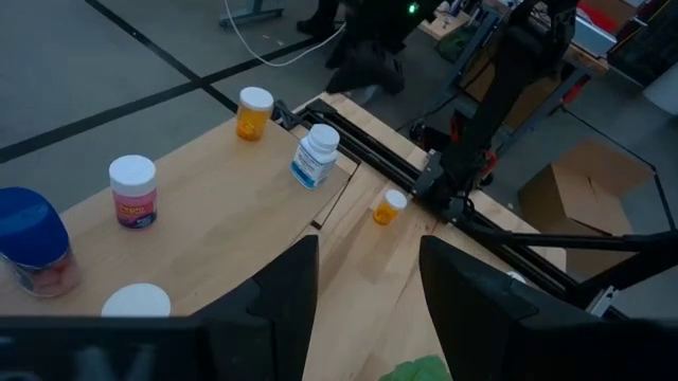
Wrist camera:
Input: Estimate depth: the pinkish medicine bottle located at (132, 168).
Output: 31.4 centimetres
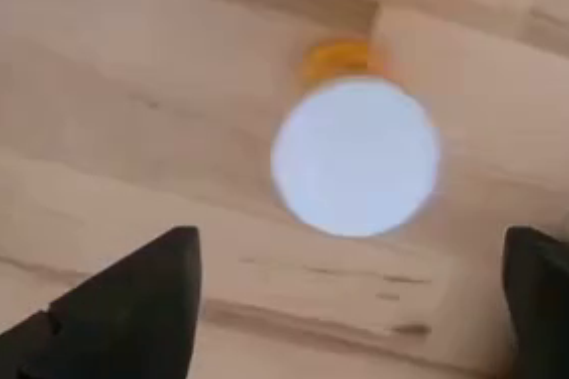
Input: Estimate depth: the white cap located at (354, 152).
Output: 17.8 centimetres
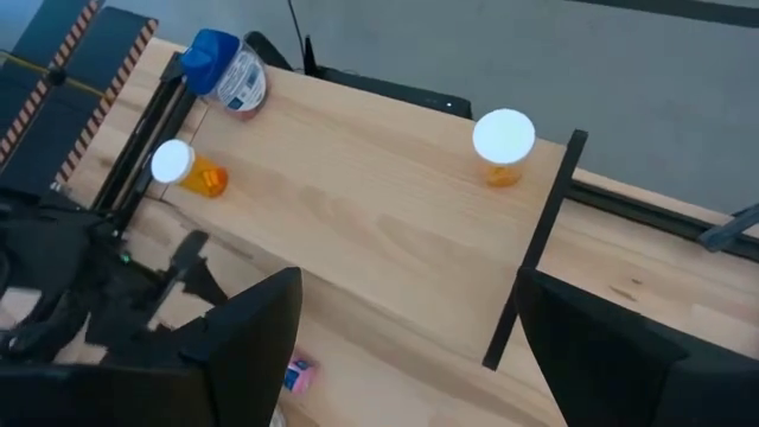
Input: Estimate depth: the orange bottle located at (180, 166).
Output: 37.2 centimetres
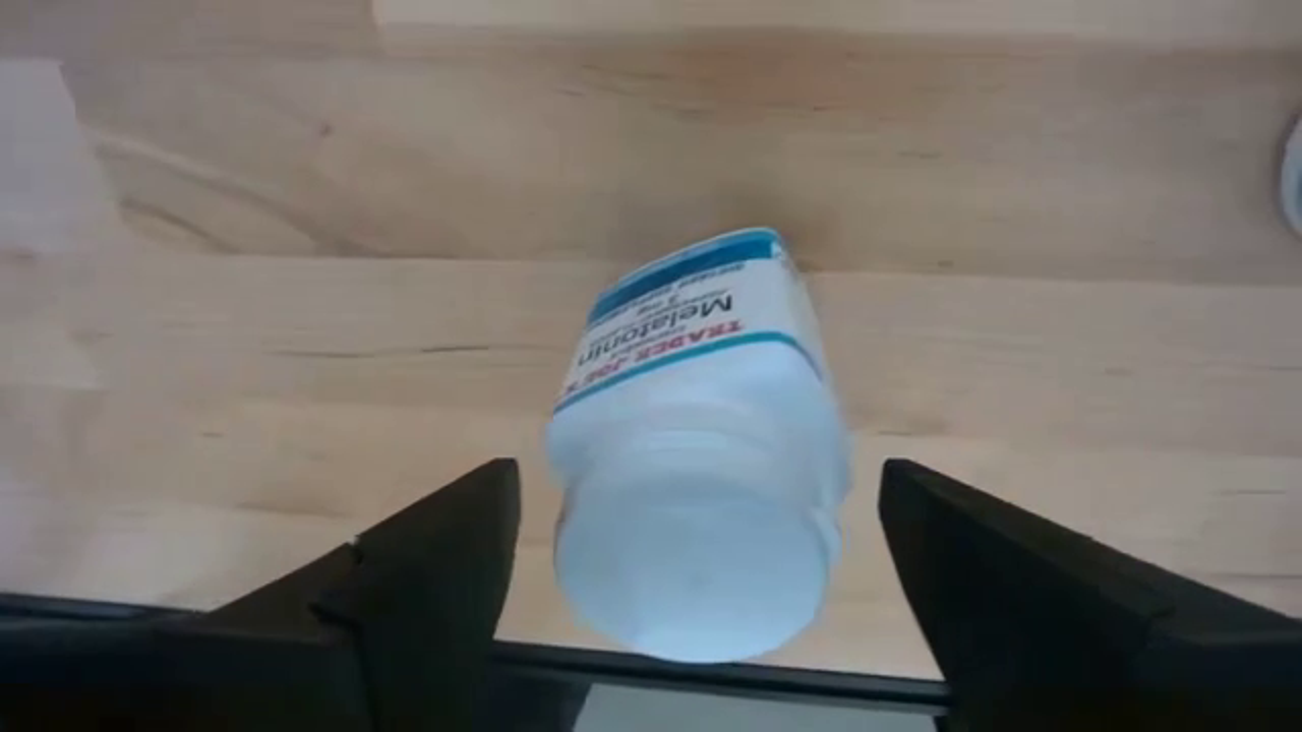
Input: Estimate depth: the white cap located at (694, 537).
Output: 8.5 centimetres
